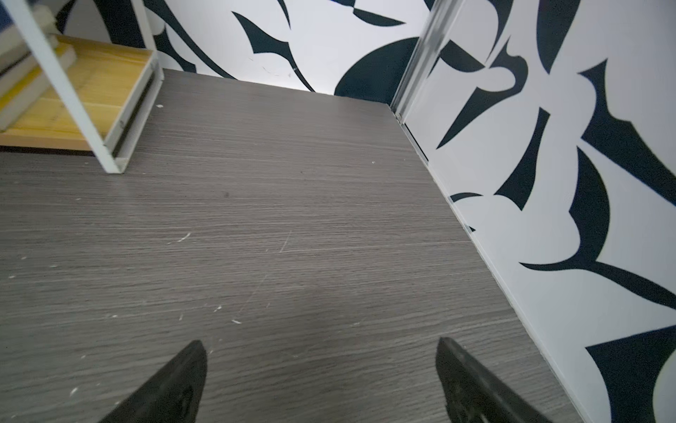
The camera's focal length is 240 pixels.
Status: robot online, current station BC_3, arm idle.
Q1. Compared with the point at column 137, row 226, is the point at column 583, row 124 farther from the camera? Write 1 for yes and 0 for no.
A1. 1

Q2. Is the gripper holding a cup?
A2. No, there is nothing between the gripper's fingers.

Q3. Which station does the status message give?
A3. The current station is BC_3.

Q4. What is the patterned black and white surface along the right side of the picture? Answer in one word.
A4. Wall

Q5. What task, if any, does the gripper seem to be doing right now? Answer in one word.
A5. None

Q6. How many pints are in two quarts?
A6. Four pints

